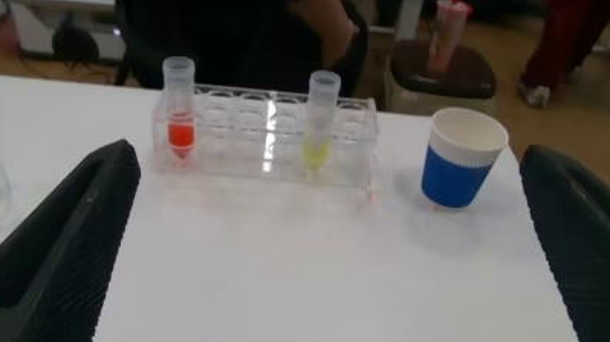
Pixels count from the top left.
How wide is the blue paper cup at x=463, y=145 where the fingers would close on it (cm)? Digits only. 6.2
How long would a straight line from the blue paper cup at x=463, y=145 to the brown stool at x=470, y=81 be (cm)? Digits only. 95.0
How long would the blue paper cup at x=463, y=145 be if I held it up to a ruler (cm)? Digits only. 10.3
